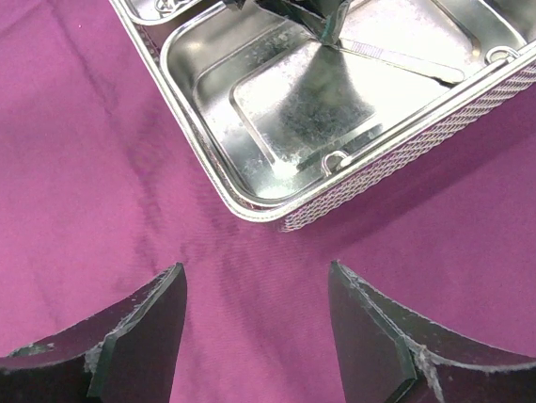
[request] Please check if the fingers are aligned to the tray at (305, 115) within 30 millimetres.
[reply] no
[request] Question for the scene: gripper goes 140 millimetres ahead in its facing direction — is the tray at (305, 115) still beyond it?
[reply] yes
